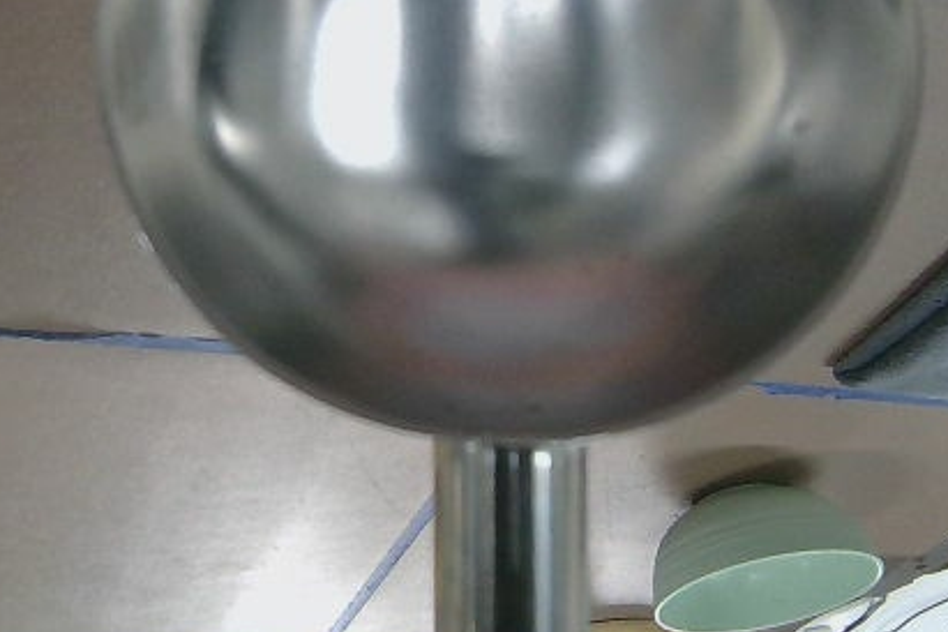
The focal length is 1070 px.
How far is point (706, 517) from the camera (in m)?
0.62
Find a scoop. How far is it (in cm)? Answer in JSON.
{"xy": [510, 54], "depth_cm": 8.6}
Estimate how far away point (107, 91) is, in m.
0.11
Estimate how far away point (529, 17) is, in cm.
8.6
